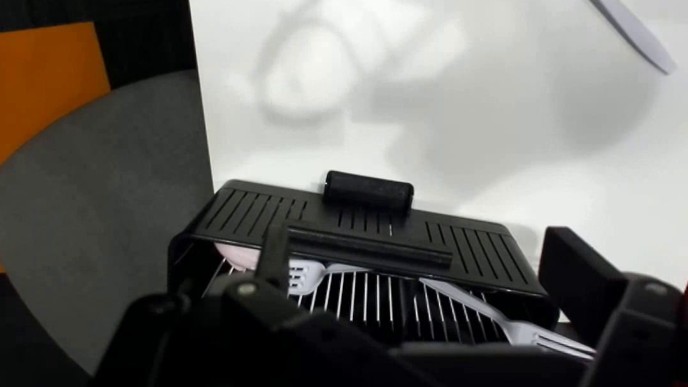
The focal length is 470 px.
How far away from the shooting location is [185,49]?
1011mm

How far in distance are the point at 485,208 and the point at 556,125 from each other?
8.7cm

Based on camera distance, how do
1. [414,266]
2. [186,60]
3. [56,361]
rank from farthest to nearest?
[56,361]
[186,60]
[414,266]

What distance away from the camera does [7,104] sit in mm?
1024

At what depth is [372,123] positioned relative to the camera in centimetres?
38.9

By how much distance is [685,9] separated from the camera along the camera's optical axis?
1.153ft

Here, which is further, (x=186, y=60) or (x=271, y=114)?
(x=186, y=60)

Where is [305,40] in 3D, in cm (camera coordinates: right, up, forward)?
(-3.1, 12.2, 36.9)

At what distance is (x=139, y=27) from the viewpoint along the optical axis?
0.996 m

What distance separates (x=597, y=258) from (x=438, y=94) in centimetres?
26.3

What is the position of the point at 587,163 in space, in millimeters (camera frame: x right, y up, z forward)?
(200, 24, 393)

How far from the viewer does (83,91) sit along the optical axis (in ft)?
3.329

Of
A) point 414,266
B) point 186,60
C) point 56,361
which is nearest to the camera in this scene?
point 414,266

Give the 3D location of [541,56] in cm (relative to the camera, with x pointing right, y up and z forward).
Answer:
(15.1, 10.6, 36.6)

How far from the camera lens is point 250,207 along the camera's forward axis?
362 mm

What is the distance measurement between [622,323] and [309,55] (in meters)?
0.319

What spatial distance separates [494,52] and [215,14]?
219 millimetres

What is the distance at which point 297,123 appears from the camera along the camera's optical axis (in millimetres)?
391

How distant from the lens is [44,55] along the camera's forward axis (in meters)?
0.989

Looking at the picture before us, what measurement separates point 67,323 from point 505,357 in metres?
0.816

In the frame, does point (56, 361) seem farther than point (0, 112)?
Yes

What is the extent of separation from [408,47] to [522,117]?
10.8 cm

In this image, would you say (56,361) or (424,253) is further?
(56,361)
